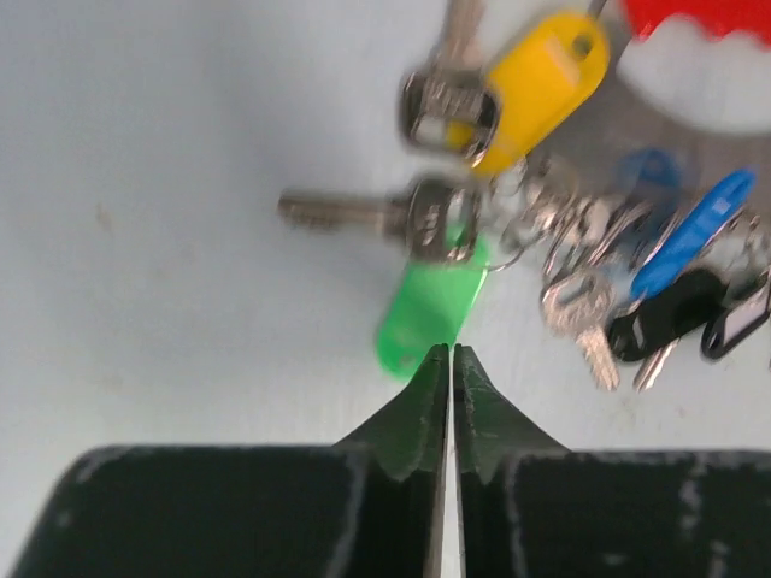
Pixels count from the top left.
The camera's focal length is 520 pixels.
**Is my end effector aligned on the yellow key inside 4 centimeters?**
no

**From the jaws, how far left or right is the green tag? Answer in cm.**
0.4 centimeters to the left

**How much approach distance remains between the fingertips and the yellow key? Answer in cm.**
4.2 centimeters

**Looking down the gripper's axis, how far ahead of the tips is the green tag? Answer in cm.**
1.1 centimeters

